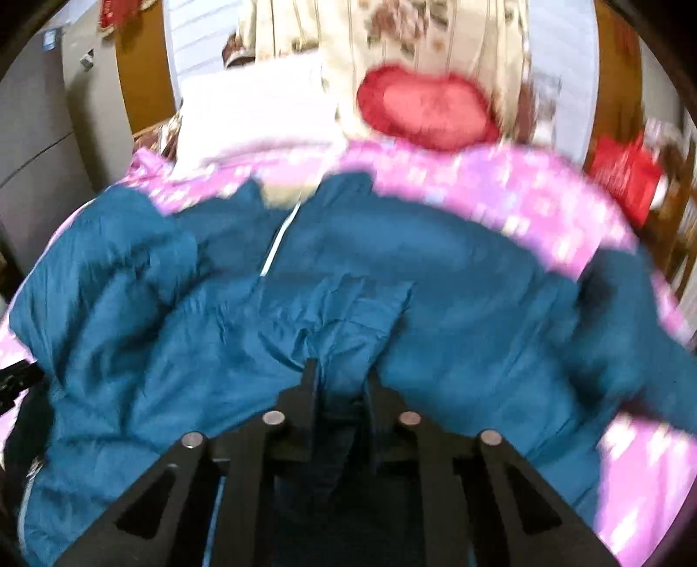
How far away from the viewer does the surface at (482,228) sit? Measure in cm.
24.6

How far away from the viewer does the surface at (162,377) sit? Measure in cm.
14.2

How far away from the viewer does the surface at (391,139) sit? Measure in cm.
66.6

How far away from the viewer does the surface at (505,319) sit? Measure in cm.
16.8

How far away from the viewer does the surface at (193,409) sit? Measure in cm.
13.3

